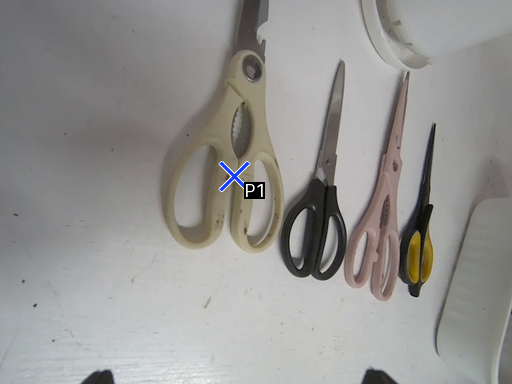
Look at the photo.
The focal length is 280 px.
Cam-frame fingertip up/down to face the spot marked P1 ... Up.
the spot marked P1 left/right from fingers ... Left 0.4 centimeters.
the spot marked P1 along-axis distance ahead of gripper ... 11.0 centimeters.
